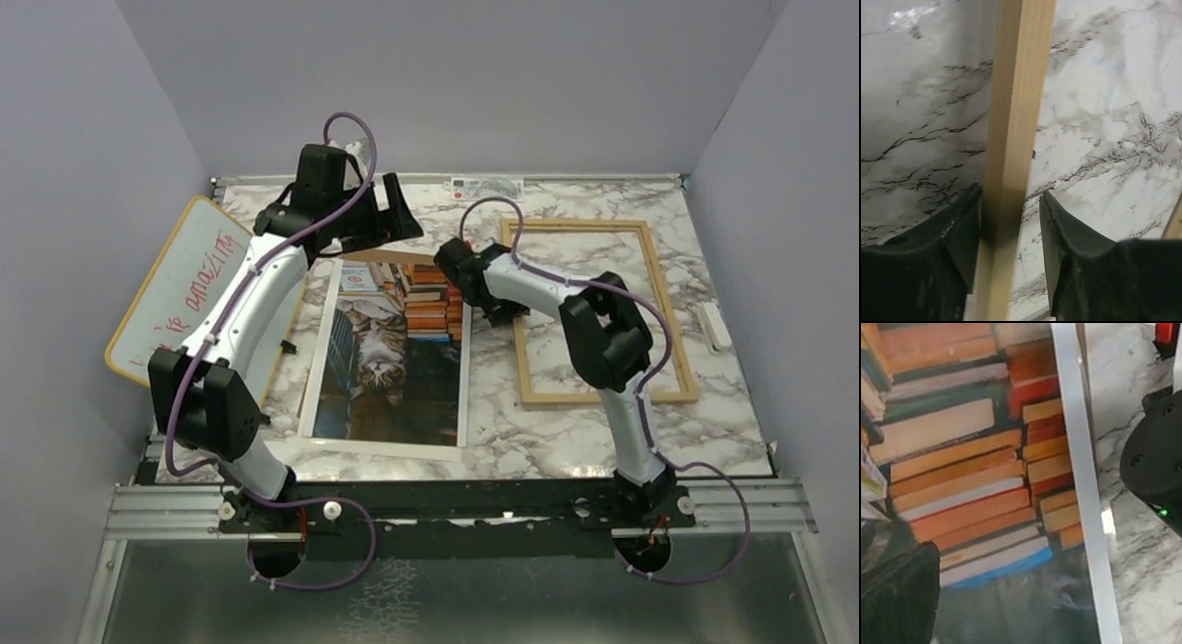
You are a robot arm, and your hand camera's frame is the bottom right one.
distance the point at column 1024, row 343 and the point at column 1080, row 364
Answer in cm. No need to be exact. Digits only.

4

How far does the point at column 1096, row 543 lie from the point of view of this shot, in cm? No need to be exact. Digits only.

42

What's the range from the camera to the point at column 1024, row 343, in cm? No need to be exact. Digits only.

38

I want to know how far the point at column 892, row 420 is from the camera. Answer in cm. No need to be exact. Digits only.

36

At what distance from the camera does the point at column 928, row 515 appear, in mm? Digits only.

371

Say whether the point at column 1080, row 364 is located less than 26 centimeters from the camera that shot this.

No.

